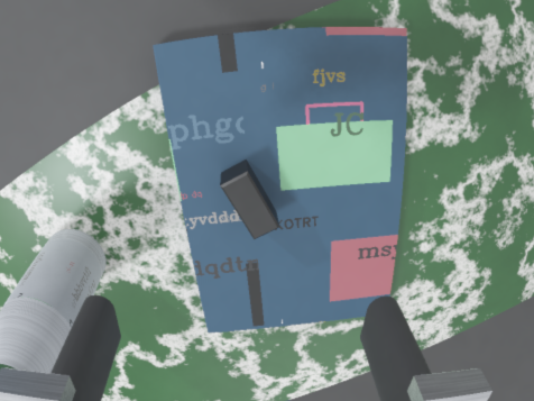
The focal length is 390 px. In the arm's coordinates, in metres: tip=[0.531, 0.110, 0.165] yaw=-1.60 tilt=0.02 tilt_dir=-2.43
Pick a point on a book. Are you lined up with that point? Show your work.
Book: pixel (304, 160)
Going straight down, the gripper lands at: (236, 192)
Offset right in the image ≈ 0.044 m
Offset up in the image ≈ 0.012 m
Image right, in the arm's axes = (cos(yaw), sin(yaw)) = (cos(-1.60), sin(-1.60)) = (-0.029, -1.000)
Image up, in the arm's axes = (-sin(yaw), cos(yaw)) = (1.000, -0.029)
Move = offset right × image right + offset up × image up = 0.044 × (-0.029, -1.000) + 0.012 × (1.000, -0.029) = (0.011, -0.044) m
Target = tip + move = (0.531, 0.110) + (0.011, -0.044) = (0.542, 0.066) m
Distance to move = √(0.011² + (-0.044)²) = 0.045 m
Lined up (within 0.02 m)? 0.045 ≥ 0.02, so no
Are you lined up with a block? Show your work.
Block: pixel (249, 199)
Going straight down, the gripper lands at: (236, 192)
Offset right in the image ≈ 0.008 m
Offset up in the image ≈ -0.005 m
Image right, in the arm's axes = (cos(yaw), sin(yaw)) = (cos(-1.60), sin(-1.60)) = (-0.029, -1.000)
Image up, in the arm's axes = (-sin(yaw), cos(yaw)) = (1.000, -0.029)
Move = offset right × image right + offset up × image up = 0.008 × (-0.029, -1.000) + (-0.005) × (1.000, -0.029) = (-0.005, -0.008) m
Target = tip + move = (0.531, 0.110) + (-0.005, -0.008) = (0.526, 0.102) m
Distance to move = √((-0.005)² + (-0.008)²) = 0.009 m
Lined up (within 0.02 m)? 0.009 < 0.02, so yes
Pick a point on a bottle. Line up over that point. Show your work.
Bottle: pixel (44, 306)
Going straight down, the gripper lands at: (236, 192)
Offset right in the image ≈ -0.114 m
Offset up in the image ≈ -0.049 m
Image right, in the arm's axes = (cos(yaw), sin(yaw)) = (cos(-1.60), sin(-1.60)) = (-0.029, -1.000)
Image up, in the arm's axes = (-sin(yaw), cos(yaw)) = (1.000, -0.029)
Move = offset right × image right + offset up × image up = -0.114 × (-0.029, -1.000) + (-0.049) × (1.000, -0.029) = (-0.046, 0.115) m
Target = tip + move = (0.531, 0.110) + (-0.046, 0.115) = (0.485, 0.225) m
Distance to move = √((-0.046)² + 0.115²) = 0.124 m
Lined up before moving (within 0.02 m)? 0.124 ≥ 0.02, so no
